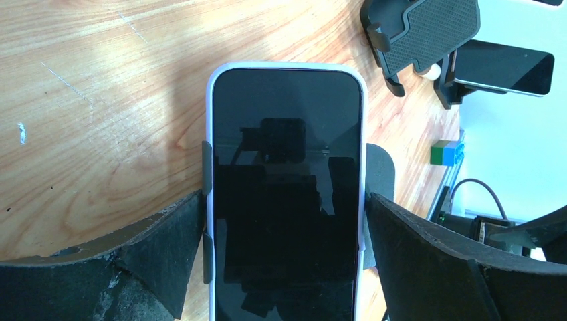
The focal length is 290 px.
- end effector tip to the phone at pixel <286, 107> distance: 5 cm
